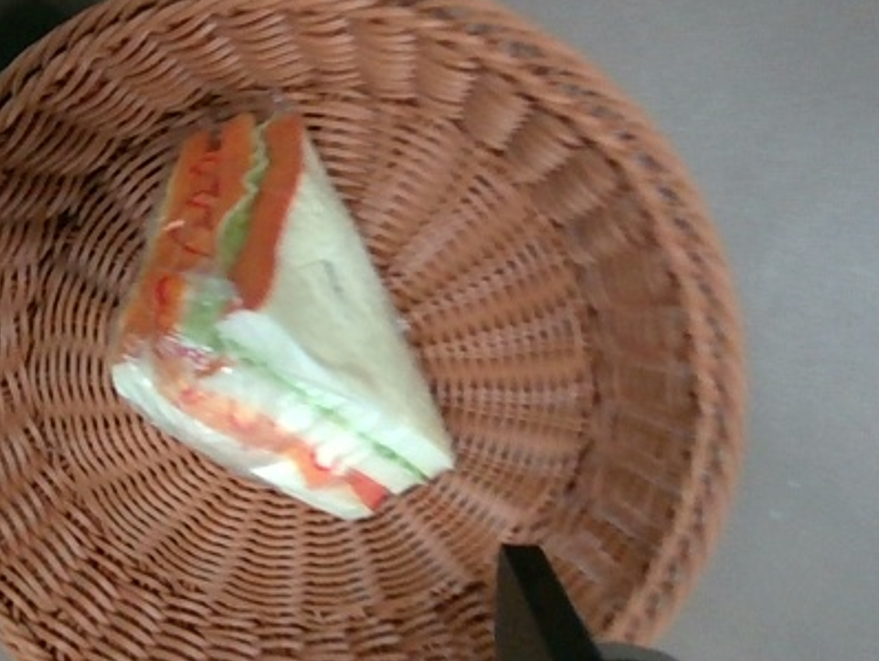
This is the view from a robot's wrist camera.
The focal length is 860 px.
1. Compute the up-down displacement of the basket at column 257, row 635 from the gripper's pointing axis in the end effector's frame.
down 12.2 centimetres
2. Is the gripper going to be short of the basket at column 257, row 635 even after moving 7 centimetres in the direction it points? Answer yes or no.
yes
